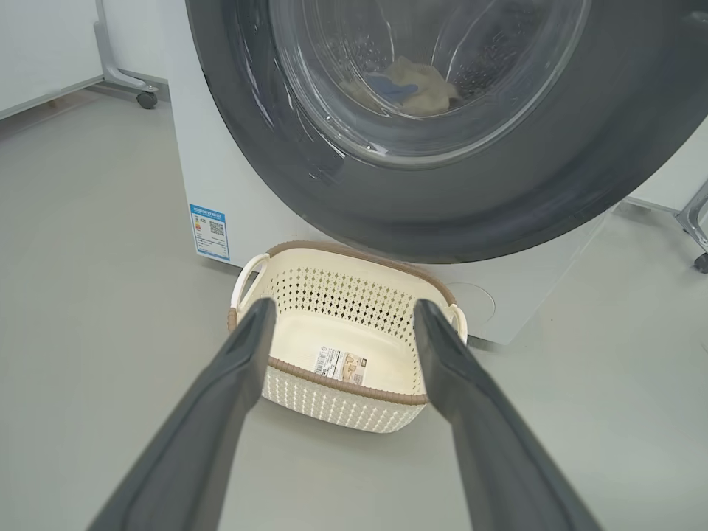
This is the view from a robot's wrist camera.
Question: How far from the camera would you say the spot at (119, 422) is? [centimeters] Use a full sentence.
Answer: The range from the camera to the spot at (119, 422) is 44.1 centimeters.

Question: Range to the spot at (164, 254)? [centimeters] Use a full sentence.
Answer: Along the camera's viewing axis, the spot at (164, 254) is 66.4 centimeters out.

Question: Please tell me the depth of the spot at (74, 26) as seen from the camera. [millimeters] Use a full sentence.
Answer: In this image, the depth of the spot at (74, 26) is roughly 913 millimeters.

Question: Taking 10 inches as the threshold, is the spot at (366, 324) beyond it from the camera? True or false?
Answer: true

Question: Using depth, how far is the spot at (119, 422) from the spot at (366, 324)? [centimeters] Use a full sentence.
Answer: In the real scene, the spot at (119, 422) and the spot at (366, 324) are separated by 36.8 centimeters, point to point.

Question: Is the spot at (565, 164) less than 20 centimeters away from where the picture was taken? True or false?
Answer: false

